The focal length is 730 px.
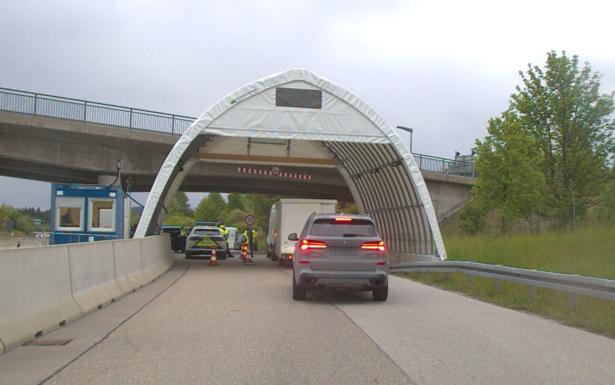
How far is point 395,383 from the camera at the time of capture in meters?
7.00

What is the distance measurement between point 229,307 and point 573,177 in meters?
31.1

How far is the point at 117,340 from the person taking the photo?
9.68 meters

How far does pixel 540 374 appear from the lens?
7361mm

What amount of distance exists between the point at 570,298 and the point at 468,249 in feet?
44.1

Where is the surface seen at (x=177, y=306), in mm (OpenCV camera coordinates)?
(-2414, 2026, 13780)

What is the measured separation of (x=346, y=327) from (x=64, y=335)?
155 inches

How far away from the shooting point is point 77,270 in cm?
1268

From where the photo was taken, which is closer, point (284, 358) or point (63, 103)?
point (284, 358)

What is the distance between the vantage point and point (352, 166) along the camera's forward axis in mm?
34971

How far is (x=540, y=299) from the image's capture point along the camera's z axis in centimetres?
1505

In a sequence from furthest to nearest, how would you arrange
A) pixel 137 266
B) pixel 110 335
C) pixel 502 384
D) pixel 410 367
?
pixel 137 266 > pixel 110 335 > pixel 410 367 > pixel 502 384

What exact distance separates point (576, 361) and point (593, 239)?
12.1m

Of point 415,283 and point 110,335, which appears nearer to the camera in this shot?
point 110,335

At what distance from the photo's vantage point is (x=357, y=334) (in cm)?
1020

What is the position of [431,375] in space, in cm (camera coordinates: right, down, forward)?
(126, 177, 728)

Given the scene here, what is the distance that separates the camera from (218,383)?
7.05 m

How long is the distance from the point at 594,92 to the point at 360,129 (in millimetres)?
21508

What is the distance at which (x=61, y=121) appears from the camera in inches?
1643

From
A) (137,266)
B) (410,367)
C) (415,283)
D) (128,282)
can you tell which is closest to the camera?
(410,367)

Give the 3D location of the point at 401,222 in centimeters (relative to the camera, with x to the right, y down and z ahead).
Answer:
(398, 120, 3056)

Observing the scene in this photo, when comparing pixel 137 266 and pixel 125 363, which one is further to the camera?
pixel 137 266

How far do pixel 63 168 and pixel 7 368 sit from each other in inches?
1576
